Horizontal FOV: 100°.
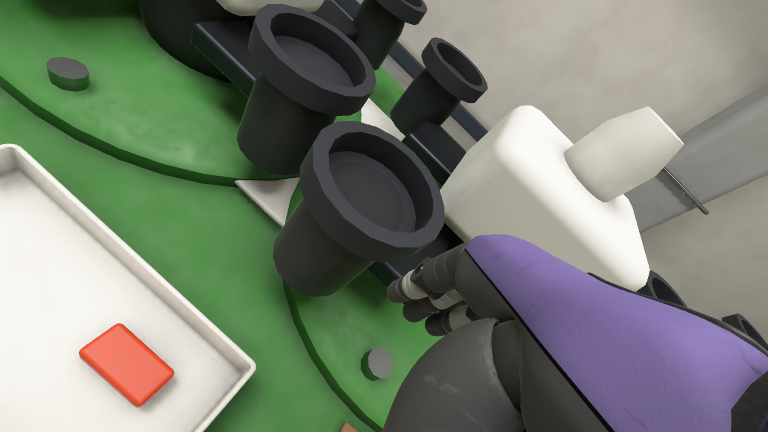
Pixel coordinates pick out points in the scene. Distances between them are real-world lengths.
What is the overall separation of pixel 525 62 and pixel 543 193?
3.032m

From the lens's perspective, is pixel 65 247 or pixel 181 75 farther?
pixel 181 75

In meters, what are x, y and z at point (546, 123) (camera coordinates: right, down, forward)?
(0.243, -0.138, 0.489)

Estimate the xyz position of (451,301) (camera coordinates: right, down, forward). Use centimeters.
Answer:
(3.8, 4.8, 18.3)

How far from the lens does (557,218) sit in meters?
0.389

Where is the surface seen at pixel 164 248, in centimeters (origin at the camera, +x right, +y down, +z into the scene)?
(-28.4, 4.2, 42.3)

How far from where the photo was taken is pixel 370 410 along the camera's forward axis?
42.8 centimetres

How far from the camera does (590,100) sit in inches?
111.07

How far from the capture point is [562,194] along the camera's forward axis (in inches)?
15.10

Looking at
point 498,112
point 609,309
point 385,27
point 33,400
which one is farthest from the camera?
point 498,112

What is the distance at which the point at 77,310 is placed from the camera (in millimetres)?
340

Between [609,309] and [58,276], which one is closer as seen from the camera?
[609,309]

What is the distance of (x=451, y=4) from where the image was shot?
2.919 metres

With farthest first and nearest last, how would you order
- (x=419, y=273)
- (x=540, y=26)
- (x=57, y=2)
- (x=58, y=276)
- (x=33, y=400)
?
(x=540, y=26), (x=57, y=2), (x=58, y=276), (x=33, y=400), (x=419, y=273)

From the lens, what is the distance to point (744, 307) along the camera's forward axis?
10.172ft

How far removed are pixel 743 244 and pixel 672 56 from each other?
5.865 feet

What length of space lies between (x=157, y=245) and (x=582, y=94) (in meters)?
3.316

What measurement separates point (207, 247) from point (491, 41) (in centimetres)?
318.6

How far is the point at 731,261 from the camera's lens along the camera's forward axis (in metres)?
2.959

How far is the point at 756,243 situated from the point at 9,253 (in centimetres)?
436.2

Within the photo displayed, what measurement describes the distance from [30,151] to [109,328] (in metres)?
0.254

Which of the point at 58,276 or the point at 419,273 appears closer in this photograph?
the point at 419,273

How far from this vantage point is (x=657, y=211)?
2.619 metres
